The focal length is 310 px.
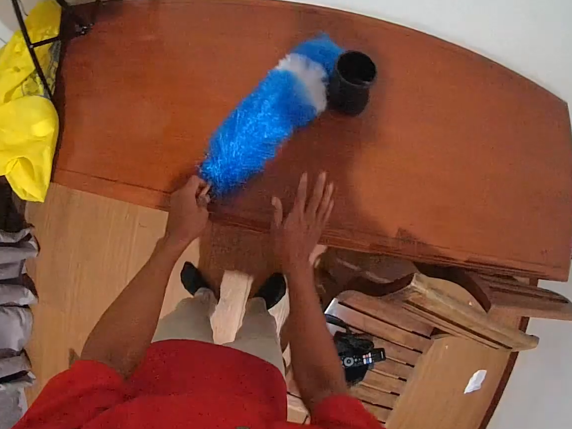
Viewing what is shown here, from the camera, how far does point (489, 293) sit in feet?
1.667

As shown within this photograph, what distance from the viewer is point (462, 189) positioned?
63.5 centimetres

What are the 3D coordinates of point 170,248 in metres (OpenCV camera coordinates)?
(-0.197, 0.061, 0.502)

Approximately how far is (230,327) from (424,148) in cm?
111.9

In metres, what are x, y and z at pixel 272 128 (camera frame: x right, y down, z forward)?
(-0.025, -0.167, 0.582)

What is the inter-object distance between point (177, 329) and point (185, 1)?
33.95 inches

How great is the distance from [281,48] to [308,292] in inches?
23.29

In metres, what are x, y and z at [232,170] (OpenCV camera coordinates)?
(-0.101, -0.085, 0.578)

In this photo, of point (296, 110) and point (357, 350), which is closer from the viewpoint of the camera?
point (296, 110)

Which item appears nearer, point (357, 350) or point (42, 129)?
point (42, 129)

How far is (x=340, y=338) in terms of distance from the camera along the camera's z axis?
3.001 feet

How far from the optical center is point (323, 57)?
581mm

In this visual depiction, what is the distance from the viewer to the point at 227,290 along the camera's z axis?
1355 mm

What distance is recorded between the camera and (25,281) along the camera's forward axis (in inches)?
49.25

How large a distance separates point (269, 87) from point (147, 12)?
0.466m

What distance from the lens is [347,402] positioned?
1.288 feet

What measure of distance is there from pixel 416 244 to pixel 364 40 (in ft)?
1.606

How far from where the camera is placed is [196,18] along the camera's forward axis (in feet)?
2.181

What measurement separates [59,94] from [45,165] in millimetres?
215

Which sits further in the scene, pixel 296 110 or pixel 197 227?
pixel 296 110

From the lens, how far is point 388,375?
0.897 m
